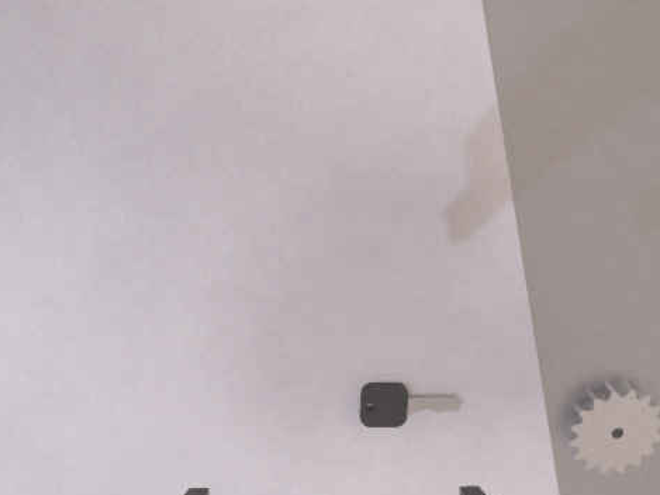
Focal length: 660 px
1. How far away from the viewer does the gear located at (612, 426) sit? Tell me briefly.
310 mm.
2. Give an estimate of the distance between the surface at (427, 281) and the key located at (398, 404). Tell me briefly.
Roughly 61 mm.
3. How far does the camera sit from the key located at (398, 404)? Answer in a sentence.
It's about 304 mm away.
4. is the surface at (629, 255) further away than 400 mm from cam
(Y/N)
N.
